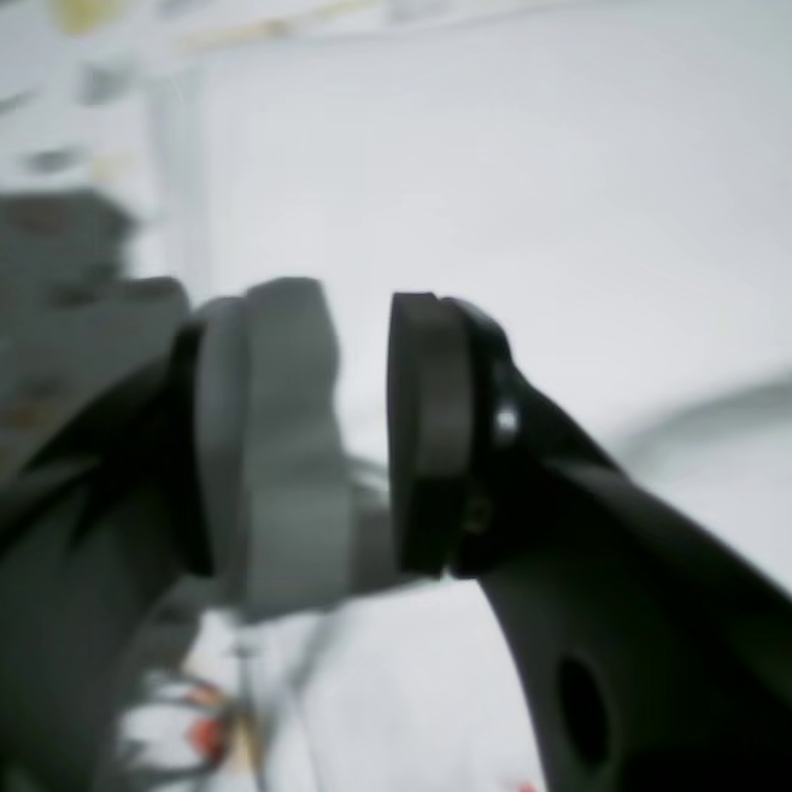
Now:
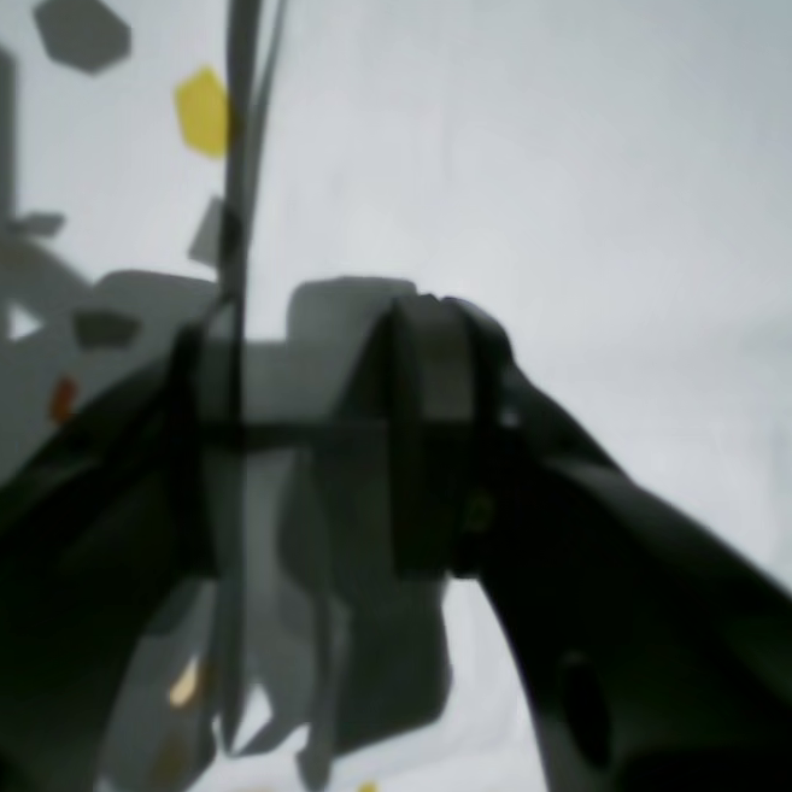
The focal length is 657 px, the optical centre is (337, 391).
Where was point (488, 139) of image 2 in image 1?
[264, 0]
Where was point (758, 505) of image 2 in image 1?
[542, 207]
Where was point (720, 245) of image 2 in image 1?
[455, 25]
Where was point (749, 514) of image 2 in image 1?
[534, 215]
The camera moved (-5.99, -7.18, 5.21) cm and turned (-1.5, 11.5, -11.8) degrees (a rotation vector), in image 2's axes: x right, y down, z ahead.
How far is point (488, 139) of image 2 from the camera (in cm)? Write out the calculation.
Match in image 1: (264, 0)
Lens distortion: small
With the camera's turn undone = (264, 0) rotated by (1.5, -11.5, 11.8) degrees = (213, -57)
Parallax in x = 213 − 488 = -275 px
Pixels from centre = 213 − 337 = -124 px
Depth = (focal length × move right − pixels from centre × move ahead) ÷ parallax = (657 × (-5.99) − (-124) × 5.21) ÷ (-275) = (-3935.43 − (-646.04)) ÷ (-275) = -3289.39 ÷ (-275) = 12.0 cm
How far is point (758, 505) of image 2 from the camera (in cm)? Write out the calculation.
Match in image 1: (542, 207)
Lens distortion: small
With the camera's turn undone = (542, 207) rotated by (1.5, -11.5, 11.8) degrees = (439, 228)
Parallax in x = 439 − 758 = -319 px
Pixels from centre = 439 − 337 = 102 px
Depth = (focal length × move right − pixels from centre × move ahead) ÷ parallax = (657 × (-5.99) − 102 × 5.21) ÷ (-319) = (-3935.43 − 531.42) ÷ (-319) = -4466.85 ÷ (-319) = 14.0 cm
